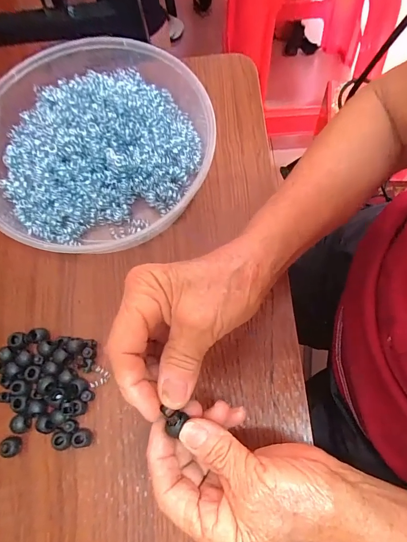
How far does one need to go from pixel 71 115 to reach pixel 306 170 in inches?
8.63

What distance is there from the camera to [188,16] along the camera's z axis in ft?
4.662

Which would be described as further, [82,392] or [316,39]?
[316,39]

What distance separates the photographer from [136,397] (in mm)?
178

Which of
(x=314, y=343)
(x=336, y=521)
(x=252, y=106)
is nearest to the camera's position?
(x=336, y=521)

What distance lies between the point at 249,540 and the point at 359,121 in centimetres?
29.5

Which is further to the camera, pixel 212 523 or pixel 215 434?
pixel 215 434

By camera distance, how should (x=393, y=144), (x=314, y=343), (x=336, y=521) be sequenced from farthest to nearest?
1. (x=314, y=343)
2. (x=393, y=144)
3. (x=336, y=521)

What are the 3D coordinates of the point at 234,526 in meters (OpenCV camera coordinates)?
(0.016, 0.136, 0.159)

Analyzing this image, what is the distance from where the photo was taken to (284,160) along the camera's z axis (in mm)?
1057

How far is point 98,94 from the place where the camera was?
13.14 inches

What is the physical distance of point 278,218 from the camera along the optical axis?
0.223 meters

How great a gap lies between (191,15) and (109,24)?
1076 mm

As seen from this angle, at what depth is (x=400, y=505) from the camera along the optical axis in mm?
180

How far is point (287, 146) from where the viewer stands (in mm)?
1013

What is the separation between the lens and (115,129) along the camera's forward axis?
0.333 m

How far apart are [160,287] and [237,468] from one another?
11.0 centimetres

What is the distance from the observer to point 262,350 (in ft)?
0.954

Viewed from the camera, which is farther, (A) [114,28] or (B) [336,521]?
(A) [114,28]

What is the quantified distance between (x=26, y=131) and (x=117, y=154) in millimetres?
110

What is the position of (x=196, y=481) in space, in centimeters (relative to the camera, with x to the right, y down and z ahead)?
(-0.4, 13.1, 19.1)

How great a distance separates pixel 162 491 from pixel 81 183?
0.895 ft

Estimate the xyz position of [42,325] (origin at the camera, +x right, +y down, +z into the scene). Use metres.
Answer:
(-0.146, 0.053, 0.316)
